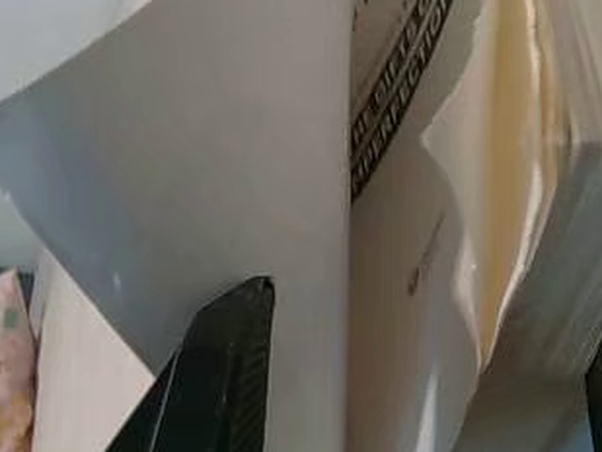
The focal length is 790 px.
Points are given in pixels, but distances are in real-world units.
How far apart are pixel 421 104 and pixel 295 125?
0.95 inches

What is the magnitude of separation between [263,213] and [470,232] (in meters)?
0.031

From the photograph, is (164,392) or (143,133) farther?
(143,133)

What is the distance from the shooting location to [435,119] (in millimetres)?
121

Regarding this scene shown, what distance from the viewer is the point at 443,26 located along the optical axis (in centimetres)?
12.3

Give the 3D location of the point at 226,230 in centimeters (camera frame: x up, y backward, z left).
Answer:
(-0.1, -11.2, 1.0)

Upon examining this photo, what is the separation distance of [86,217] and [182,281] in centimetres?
1.6

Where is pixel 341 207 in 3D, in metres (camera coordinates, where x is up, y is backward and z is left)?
(0.003, -0.125, -0.007)

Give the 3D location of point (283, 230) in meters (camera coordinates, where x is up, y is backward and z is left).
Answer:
(-0.001, -0.117, 0.002)

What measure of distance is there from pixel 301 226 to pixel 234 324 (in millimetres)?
32

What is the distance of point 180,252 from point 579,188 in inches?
2.23

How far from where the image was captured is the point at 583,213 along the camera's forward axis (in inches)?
2.93

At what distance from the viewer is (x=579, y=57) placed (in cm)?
7.6

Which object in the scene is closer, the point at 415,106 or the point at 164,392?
the point at 164,392

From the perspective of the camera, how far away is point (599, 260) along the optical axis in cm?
7.9

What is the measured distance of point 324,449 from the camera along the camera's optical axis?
0.123 m

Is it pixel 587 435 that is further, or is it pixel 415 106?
pixel 415 106

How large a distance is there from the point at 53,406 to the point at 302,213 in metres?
0.807

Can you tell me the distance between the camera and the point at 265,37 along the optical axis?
11.5 centimetres

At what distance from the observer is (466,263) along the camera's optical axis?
0.100 m

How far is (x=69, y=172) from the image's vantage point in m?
0.101
